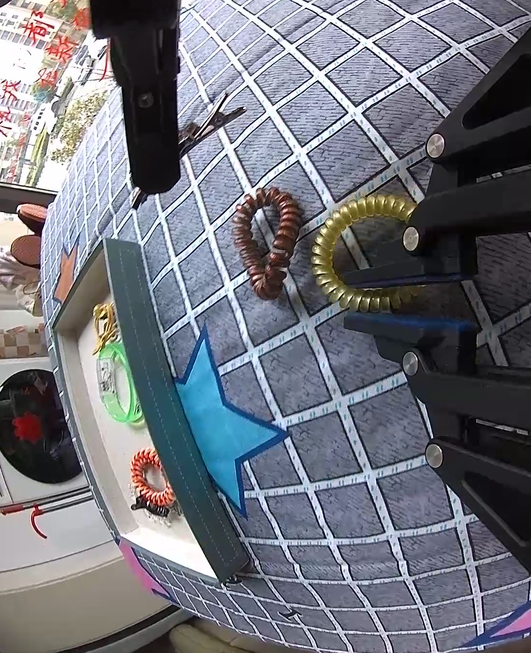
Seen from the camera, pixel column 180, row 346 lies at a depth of 21.3 centimeters.
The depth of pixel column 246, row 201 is 15.6 centimeters.
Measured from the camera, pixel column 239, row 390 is 18.1 centimeters away.
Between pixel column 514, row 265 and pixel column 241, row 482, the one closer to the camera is pixel column 514, row 265.
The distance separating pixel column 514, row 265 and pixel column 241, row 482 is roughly 20.3 centimeters.
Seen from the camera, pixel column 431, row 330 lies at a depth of 7.1 centimeters.
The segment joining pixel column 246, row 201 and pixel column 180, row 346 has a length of 11.5 centimeters.
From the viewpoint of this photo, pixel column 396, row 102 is 11.1 centimeters away.
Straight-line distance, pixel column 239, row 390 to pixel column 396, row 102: 18.8 centimeters.
